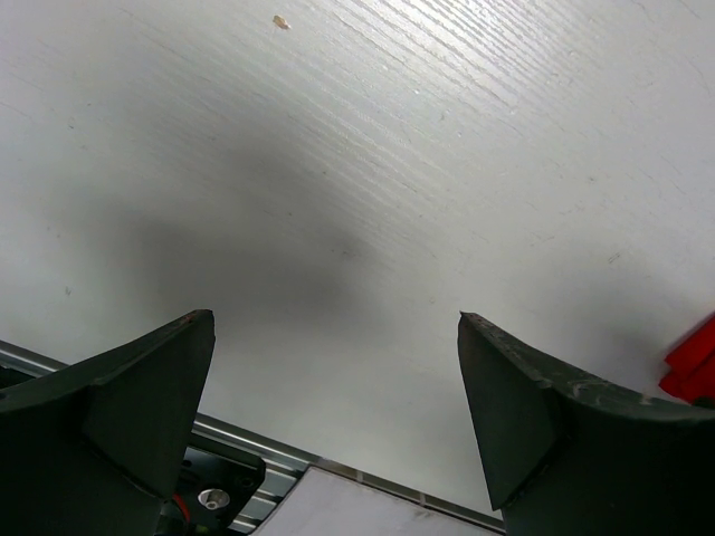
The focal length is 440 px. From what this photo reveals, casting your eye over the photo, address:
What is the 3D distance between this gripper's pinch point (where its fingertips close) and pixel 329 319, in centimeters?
9.0

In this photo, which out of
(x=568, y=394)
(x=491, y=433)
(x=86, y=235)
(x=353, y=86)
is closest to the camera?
(x=568, y=394)

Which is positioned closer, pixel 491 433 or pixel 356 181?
pixel 491 433

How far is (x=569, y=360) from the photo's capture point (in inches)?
10.37

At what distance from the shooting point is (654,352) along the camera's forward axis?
0.265 meters

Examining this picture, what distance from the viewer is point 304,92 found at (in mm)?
185

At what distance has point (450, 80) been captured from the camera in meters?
0.187

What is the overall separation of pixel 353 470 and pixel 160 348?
225mm

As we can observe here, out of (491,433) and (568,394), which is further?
(491,433)

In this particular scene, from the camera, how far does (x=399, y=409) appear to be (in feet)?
0.894

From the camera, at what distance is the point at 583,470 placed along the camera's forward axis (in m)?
0.068

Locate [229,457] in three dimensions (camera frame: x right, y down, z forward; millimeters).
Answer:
(-76, 117, 276)

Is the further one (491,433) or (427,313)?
(427,313)

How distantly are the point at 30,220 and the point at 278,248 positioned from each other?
11.6 centimetres

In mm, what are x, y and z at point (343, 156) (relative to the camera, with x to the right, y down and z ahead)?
(-3, -52, 199)

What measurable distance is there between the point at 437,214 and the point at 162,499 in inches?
6.39

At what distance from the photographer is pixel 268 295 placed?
0.753 feet

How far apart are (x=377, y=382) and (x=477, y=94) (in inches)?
6.49

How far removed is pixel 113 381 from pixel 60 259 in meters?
0.158

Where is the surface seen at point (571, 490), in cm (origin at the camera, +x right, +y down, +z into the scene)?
(3.7, 3.7, 7.3)

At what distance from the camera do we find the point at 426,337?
0.249 m

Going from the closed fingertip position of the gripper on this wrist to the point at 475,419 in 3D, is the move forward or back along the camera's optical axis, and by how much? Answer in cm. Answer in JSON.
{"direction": "back", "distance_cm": 2.1}

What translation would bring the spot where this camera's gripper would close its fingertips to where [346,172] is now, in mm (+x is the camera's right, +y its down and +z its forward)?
(4, -63, 53)

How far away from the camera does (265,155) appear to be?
19.6 centimetres

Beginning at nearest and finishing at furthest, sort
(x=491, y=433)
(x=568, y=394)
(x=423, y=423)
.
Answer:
(x=568, y=394) < (x=491, y=433) < (x=423, y=423)

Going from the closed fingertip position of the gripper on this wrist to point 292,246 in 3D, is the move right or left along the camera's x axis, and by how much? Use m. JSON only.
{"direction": "left", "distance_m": 0.023}

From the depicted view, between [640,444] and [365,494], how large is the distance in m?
0.281
